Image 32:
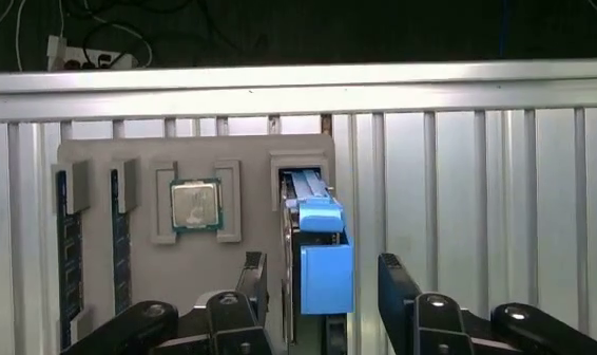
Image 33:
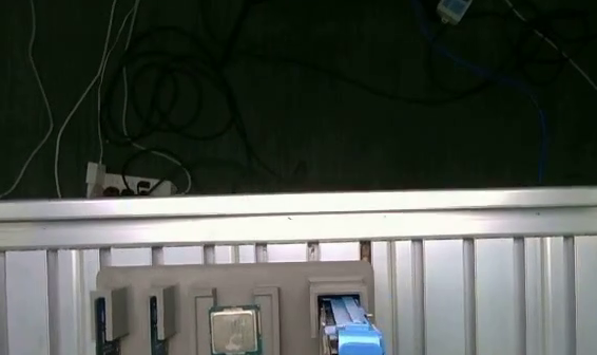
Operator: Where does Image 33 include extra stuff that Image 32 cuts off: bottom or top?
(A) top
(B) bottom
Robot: (A)
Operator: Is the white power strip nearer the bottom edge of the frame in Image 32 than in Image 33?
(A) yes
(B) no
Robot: (B)
